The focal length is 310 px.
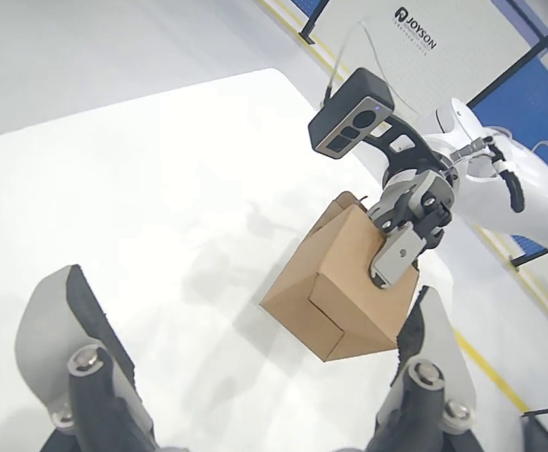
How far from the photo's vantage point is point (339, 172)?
1.964 ft

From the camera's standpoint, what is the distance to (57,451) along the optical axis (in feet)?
0.215

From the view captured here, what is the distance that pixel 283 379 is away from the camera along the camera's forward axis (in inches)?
11.52

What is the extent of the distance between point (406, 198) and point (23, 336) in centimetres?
24.8

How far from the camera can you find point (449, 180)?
0.299m

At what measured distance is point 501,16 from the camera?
2253 millimetres

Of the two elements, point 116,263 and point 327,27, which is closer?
point 116,263

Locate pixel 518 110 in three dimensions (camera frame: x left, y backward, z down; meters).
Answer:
(-1.862, -2.422, -0.879)

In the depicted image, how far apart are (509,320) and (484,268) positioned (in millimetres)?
457

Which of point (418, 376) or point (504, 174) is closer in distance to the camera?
point (418, 376)

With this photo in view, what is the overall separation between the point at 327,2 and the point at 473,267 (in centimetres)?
245.2

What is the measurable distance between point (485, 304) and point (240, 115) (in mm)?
2419

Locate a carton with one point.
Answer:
(333, 297)

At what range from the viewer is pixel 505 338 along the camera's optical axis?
2.047 m

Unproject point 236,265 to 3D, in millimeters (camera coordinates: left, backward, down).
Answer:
(42, -339, 44)

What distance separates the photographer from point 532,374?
6.496 ft

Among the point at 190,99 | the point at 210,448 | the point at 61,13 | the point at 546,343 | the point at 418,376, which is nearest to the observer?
the point at 418,376

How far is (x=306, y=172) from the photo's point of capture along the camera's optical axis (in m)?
0.532
